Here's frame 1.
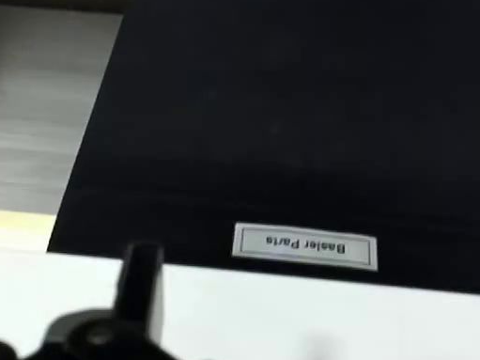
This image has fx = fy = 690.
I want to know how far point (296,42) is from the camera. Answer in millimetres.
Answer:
Roughly 545 millimetres.
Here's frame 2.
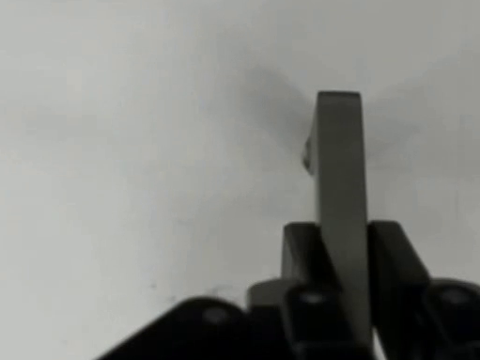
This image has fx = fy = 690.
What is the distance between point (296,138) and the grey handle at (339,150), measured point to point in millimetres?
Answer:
48 millimetres
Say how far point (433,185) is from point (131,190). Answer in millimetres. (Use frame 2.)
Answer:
Just about 93 millimetres.
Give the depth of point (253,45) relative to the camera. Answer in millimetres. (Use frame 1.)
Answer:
Depth: 542 millimetres.
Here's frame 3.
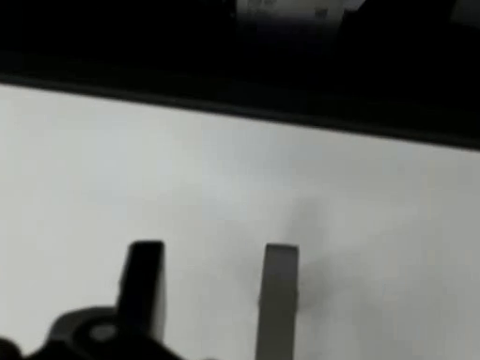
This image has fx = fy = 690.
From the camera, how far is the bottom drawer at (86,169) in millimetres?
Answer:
About 298 millimetres.
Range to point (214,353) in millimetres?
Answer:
Close to 251 millimetres.
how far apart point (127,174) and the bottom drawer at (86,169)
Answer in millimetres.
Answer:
Just about 18 millimetres.
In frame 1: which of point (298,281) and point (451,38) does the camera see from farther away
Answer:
Point (451,38) is further away.
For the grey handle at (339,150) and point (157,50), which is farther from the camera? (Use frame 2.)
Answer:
I think point (157,50).
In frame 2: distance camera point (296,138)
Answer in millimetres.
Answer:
It's 218 millimetres away.
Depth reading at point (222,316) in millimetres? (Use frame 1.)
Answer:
I'd estimate 315 millimetres.
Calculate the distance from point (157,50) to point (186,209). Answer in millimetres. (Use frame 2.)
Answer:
Around 56 millimetres.
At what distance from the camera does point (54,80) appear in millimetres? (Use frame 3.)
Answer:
About 325 millimetres.
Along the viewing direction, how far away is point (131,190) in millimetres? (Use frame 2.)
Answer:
About 213 millimetres from the camera.
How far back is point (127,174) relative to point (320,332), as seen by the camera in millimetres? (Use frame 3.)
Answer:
I'd say 39 millimetres.
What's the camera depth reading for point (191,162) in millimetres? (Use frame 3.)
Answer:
It's roughly 301 millimetres from the lens.
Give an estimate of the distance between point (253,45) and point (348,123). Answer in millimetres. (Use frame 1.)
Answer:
The distance is about 103 millimetres.
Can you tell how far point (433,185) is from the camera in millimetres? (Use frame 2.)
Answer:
The camera is 214 millimetres from point (433,185).
